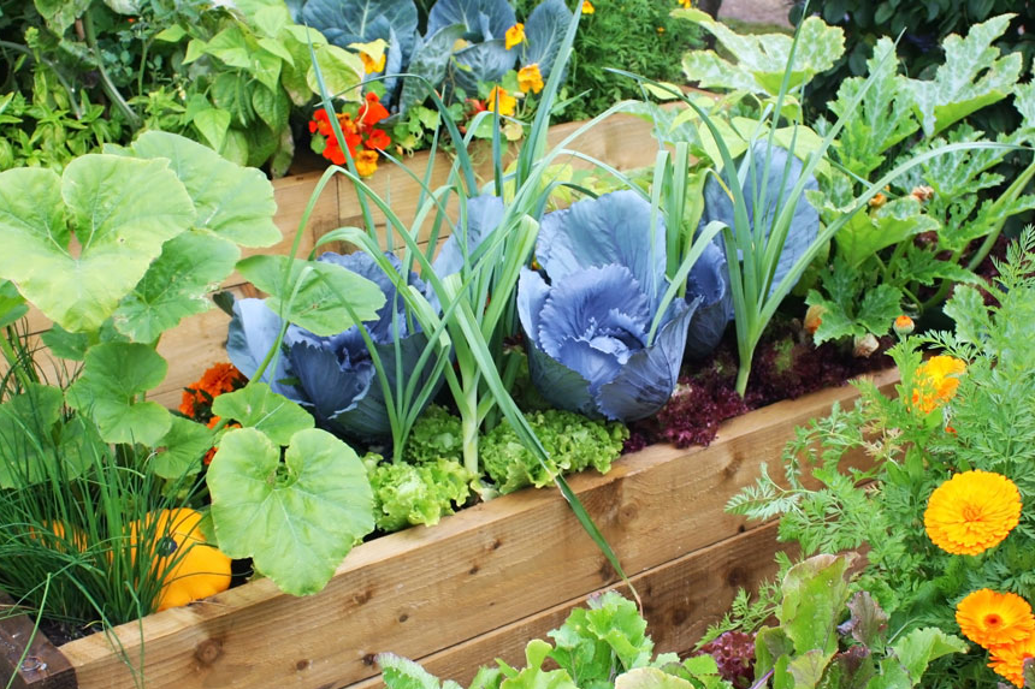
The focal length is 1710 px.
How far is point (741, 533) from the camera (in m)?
2.727
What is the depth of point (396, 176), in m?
3.289
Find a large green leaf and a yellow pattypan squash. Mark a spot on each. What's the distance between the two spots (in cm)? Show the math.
Large green leaf: at (289, 505), depth: about 218.0 cm
Yellow pattypan squash: at (183, 557), depth: about 228.7 cm
Difference across the image: about 17.7 cm
Depth difference = 228.7 - 218.0 = 10.7 cm
Total distance = sqrt(difference across the image^2 + depth difference^2) = sqrt(17.7^2 + 10.7^2) = 20.7 cm
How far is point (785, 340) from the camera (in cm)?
279.5
